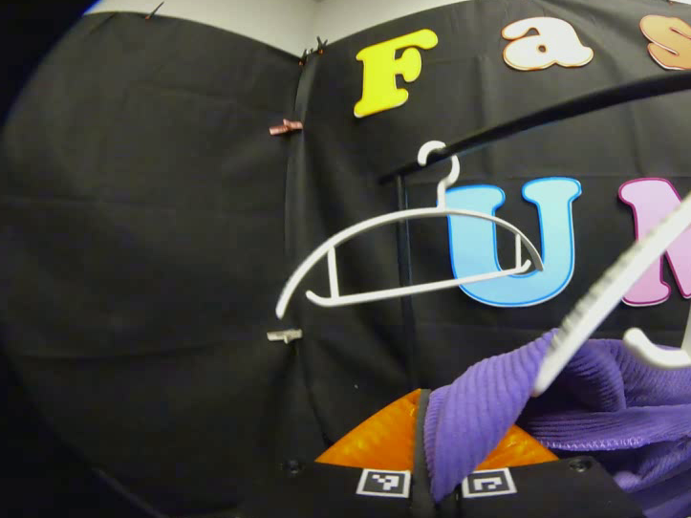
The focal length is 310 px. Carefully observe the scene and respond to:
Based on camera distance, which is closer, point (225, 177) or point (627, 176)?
point (627, 176)

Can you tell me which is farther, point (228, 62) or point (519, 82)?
point (228, 62)

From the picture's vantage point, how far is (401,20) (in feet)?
2.39

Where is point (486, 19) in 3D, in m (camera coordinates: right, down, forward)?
(0.326, -0.779, 0.542)

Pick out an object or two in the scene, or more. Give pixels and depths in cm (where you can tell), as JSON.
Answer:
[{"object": "black rail", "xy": [588, 102], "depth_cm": 14.0}, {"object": "purple sweater", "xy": [664, 417]}]

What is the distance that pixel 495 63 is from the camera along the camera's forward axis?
54.3cm

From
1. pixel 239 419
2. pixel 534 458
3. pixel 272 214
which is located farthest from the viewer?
pixel 272 214

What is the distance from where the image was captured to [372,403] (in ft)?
2.74

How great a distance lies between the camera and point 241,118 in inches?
33.23

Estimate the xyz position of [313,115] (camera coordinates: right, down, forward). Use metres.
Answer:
(-0.140, -0.551, 0.952)

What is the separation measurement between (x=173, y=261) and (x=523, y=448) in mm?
805

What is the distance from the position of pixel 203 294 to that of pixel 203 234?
0.574 ft

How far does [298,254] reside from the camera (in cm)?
93.8

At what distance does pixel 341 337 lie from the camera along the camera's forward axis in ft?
2.85

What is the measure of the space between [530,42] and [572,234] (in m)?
0.58

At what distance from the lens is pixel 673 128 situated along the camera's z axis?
28.5cm

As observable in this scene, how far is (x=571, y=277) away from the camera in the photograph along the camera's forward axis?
1.547 feet

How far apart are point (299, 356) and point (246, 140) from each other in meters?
0.77
